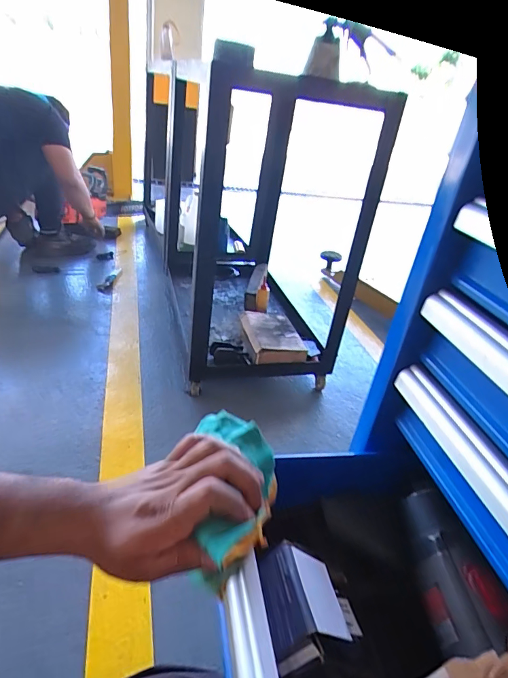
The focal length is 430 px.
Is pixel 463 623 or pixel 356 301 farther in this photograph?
pixel 356 301

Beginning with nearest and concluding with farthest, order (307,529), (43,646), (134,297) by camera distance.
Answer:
(307,529), (43,646), (134,297)

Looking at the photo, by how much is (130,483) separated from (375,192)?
1.03 meters

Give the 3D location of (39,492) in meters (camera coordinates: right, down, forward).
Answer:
(-0.167, 0.120, 0.335)

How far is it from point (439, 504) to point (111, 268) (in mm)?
2033

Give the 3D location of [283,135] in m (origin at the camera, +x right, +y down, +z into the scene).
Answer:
(0.136, -0.934, 1.977)

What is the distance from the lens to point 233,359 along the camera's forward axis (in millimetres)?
1401

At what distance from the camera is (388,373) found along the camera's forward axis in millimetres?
434

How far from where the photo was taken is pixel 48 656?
0.72m

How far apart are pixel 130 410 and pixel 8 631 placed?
57.9 centimetres

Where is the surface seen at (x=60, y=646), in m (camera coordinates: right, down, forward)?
(-0.325, 0.515, 0.721)

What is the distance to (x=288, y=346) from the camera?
1380 millimetres

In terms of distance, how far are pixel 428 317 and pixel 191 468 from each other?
250 mm

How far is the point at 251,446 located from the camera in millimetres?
400

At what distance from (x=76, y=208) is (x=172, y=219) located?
1.805ft

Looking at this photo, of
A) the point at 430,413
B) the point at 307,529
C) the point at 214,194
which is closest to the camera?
the point at 430,413

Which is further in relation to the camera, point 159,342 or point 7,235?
point 7,235

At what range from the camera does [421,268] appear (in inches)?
15.28

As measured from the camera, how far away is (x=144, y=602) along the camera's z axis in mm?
775

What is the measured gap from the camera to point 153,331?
166.9 cm

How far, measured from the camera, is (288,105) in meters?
1.79

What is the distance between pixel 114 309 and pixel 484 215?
1599 mm

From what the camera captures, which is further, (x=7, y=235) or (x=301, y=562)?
(x=7, y=235)
